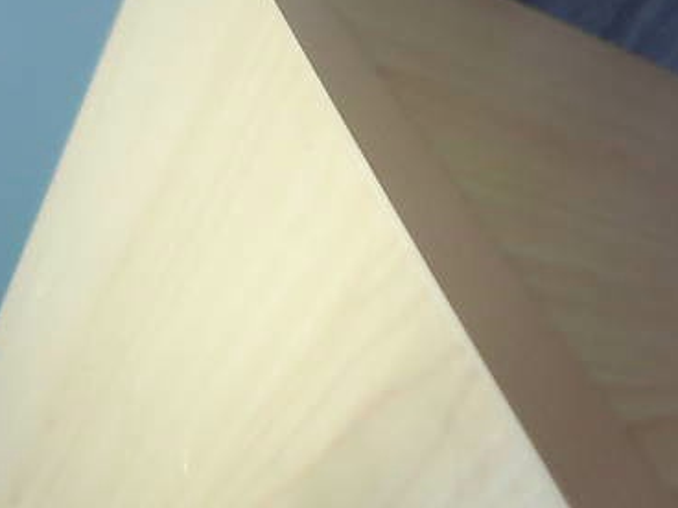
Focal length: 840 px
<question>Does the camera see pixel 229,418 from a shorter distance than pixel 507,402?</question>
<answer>No.</answer>
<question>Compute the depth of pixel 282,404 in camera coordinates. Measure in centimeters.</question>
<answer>About 26.3 cm.</answer>
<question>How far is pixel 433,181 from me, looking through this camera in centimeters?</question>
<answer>About 26.0 cm.</answer>
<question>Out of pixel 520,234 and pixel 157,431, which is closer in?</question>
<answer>Pixel 520,234.</answer>
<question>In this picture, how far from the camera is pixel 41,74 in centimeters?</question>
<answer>About 152.3 cm.</answer>
